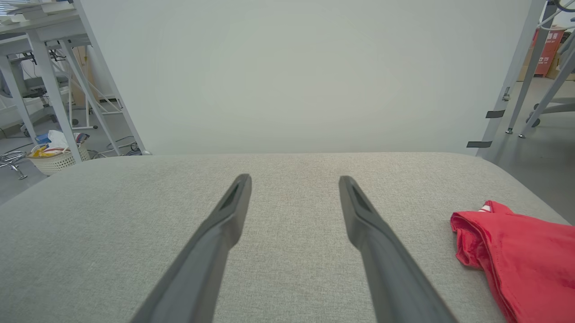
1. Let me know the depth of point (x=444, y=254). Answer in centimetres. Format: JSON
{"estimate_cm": 26.0}
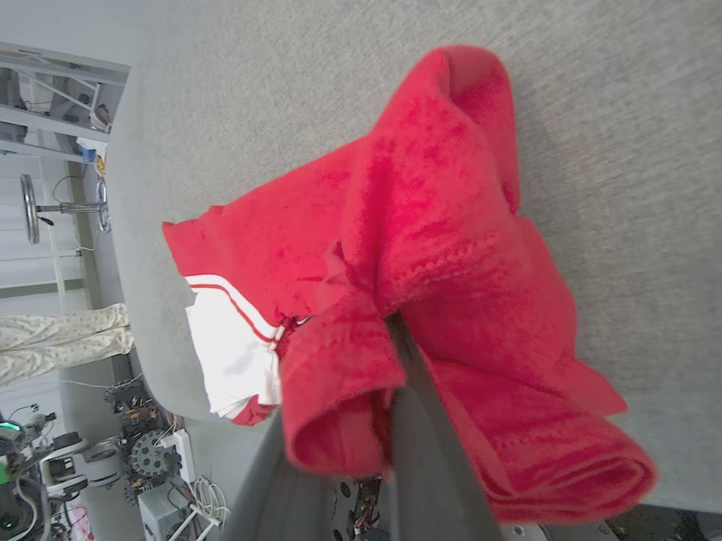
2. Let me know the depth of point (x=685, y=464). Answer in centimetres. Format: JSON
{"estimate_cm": 12.6}
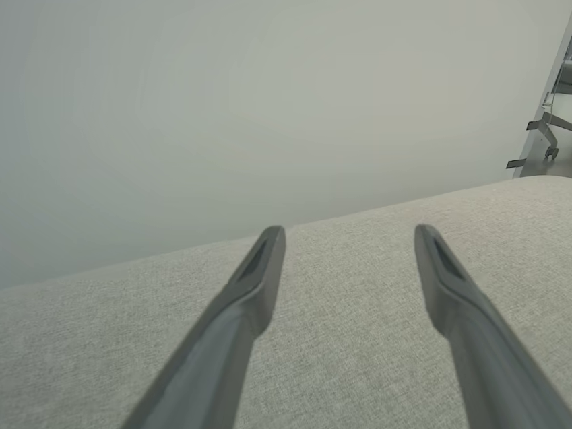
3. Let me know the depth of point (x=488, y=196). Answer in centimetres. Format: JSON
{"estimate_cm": 40.7}
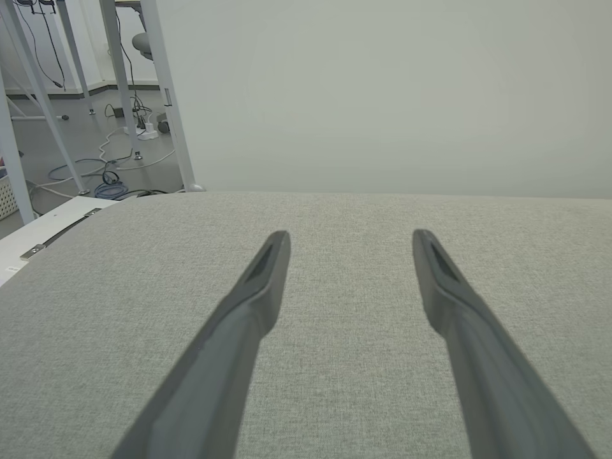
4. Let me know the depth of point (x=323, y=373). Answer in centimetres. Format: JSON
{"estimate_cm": 22.6}
